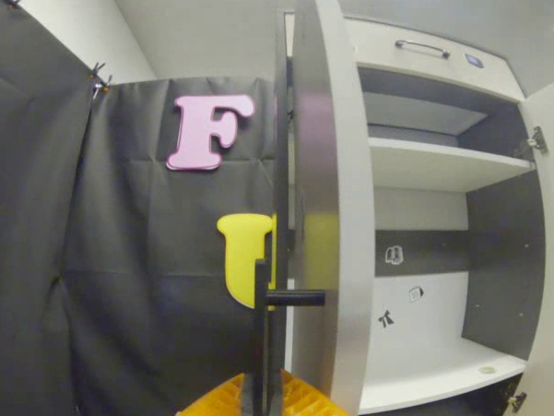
What distance separates the surface at 434,298 from the camera?
657 mm

What's the distance to the surface at 139,347 from the camera position?
808 mm

Tell me how far it is between the surface at 119,362 and the surface at 202,342.
325 mm

Please determine how far apart the surface at 139,347 and the surface at 479,77 are.
1235 mm

